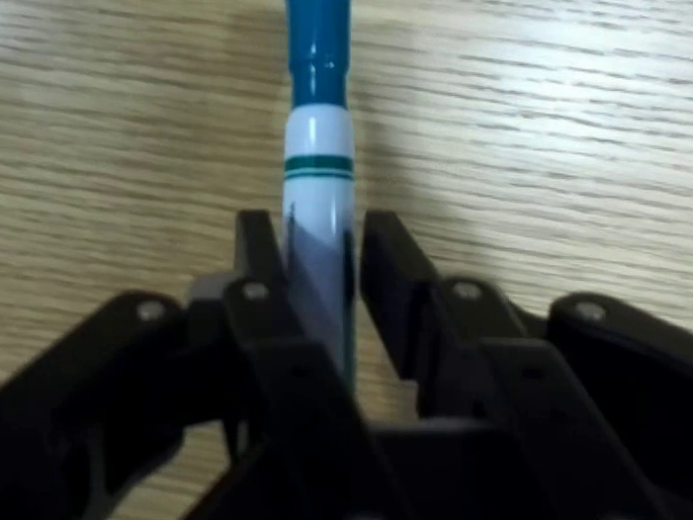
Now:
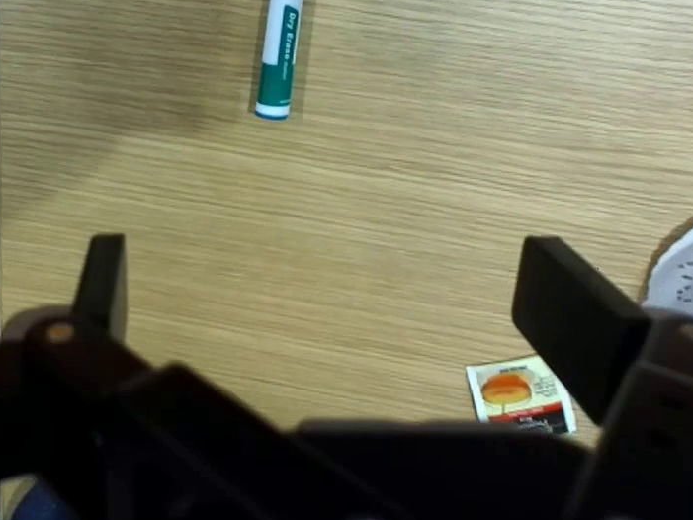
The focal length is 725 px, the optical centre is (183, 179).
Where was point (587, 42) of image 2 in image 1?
out of view
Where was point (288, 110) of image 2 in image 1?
hidden
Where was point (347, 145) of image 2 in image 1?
hidden
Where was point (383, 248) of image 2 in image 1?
out of view
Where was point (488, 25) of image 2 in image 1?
[668, 265]
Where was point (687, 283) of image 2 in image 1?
out of view
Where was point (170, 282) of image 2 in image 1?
out of view
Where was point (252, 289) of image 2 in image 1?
out of view
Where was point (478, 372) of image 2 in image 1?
out of view
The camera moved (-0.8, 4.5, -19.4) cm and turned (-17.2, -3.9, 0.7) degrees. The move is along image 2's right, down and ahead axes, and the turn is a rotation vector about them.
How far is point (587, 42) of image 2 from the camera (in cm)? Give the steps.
Match in image 1: out of view, so can't triangulate
Depth by eye ≈ 39.6 cm
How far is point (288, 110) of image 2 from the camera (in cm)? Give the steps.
Match in image 1: hidden, so can't triangulate
Depth by eye ≈ 43.8 cm
